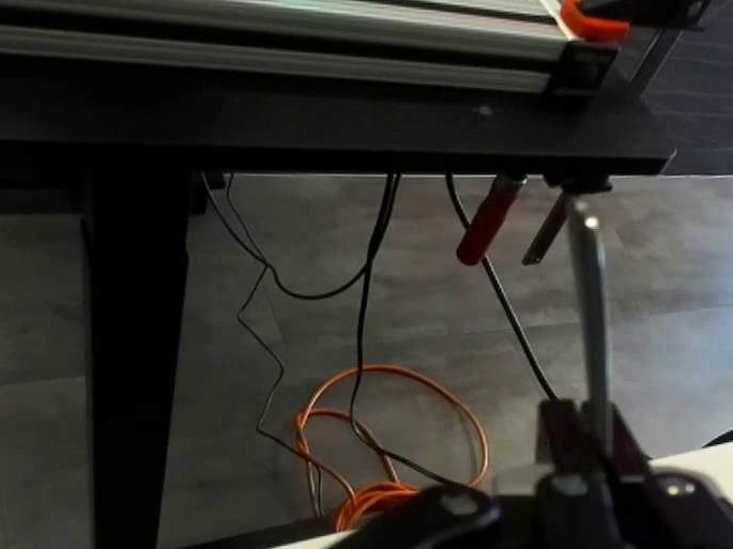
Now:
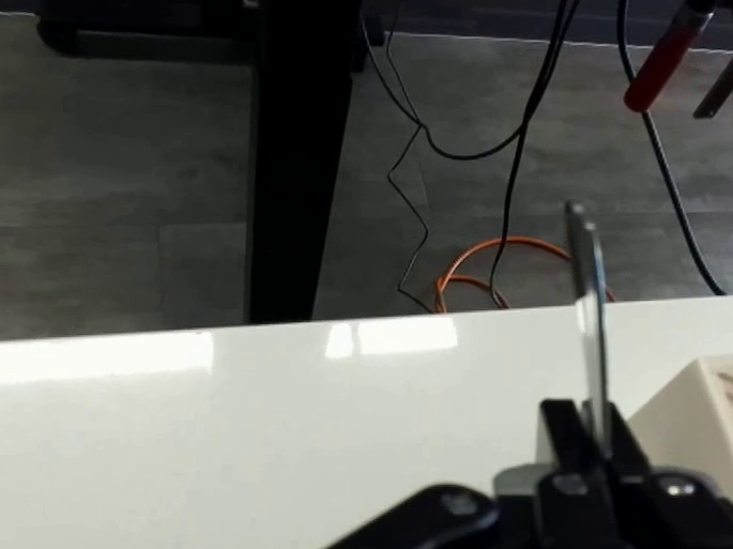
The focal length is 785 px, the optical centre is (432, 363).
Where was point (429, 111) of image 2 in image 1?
[275, 248]
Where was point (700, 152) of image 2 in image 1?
[538, 269]
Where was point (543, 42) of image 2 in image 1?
[380, 180]
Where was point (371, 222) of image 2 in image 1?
[224, 363]
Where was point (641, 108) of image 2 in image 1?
[473, 262]
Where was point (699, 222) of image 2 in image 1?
[543, 334]
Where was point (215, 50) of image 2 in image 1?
[47, 201]
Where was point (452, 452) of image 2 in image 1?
out of view
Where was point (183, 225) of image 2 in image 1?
[18, 384]
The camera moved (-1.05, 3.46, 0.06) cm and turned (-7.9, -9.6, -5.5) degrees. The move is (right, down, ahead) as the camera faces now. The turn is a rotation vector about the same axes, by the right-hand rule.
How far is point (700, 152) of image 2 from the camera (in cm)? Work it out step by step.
In image 1: (538, 269)
Lens distortion: small
With the camera's turn undone = (538, 269) rotated by (7.9, 9.6, 5.5) degrees = (696, 169)
Parallax in y = 169 - 152 = 17 px
Pixels from centre = 169 - 363 = -194 px
Depth = (focal length × move down - pixels from centre × move ahead) / parallax = (785 × 3.46 - (-194) × 0.06) / 17 = (2716.1 - (-11.64)) / 17 = 2727.74 / 17 = 160.5 cm
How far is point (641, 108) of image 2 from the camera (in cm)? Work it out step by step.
In image 1: (473, 262)
Lens distortion: small
With the camera's turn undone = (473, 262) rotated by (7.9, 9.6, 5.5) degrees = (626, 156)
Parallax in y = 156 - 108 = 48 px
Pixels from centre = 156 - 363 = -207 px
Depth = (focal length × move down - pixels from centre × move ahead) / parallax = (785 × 3.46 - (-207) × 0.06) / 48 = (2716.1 - (-12.42)) / 48 = 2728.52 / 48 = 56.8 cm
